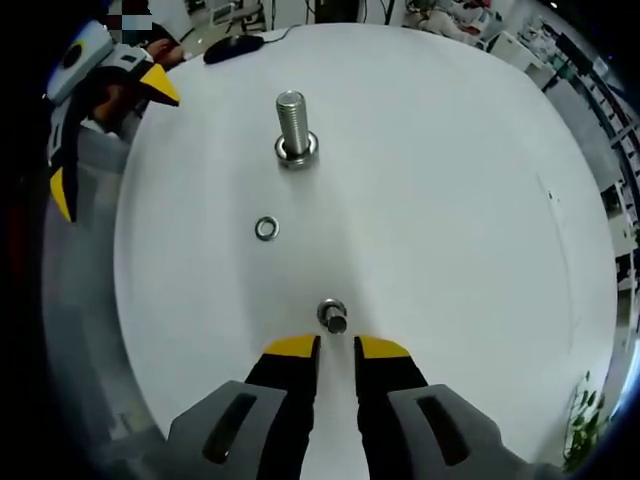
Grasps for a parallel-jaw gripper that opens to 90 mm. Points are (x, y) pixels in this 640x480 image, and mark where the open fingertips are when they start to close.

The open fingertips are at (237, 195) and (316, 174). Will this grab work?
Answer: No

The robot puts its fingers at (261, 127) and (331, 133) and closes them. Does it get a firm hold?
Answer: Yes

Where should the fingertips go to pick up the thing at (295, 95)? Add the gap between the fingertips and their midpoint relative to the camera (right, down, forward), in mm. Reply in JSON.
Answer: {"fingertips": [[267, 133], [322, 126]], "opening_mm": 41, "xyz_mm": [-24, -83, 136]}

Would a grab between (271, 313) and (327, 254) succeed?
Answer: No

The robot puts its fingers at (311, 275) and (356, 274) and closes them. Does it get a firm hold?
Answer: No

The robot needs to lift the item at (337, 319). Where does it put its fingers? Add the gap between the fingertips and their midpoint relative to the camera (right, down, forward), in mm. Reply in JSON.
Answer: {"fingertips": [[309, 315], [360, 318]], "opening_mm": 35, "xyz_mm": [5, 50, 137]}

